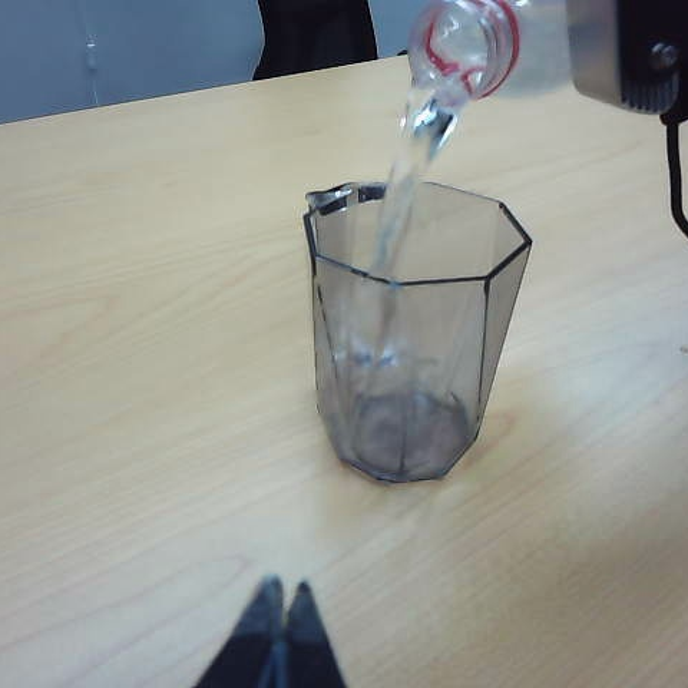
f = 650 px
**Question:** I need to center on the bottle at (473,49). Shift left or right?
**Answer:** Pretty sure it's right.

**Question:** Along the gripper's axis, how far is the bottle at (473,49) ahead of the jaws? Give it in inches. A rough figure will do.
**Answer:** I'd say 6 in.

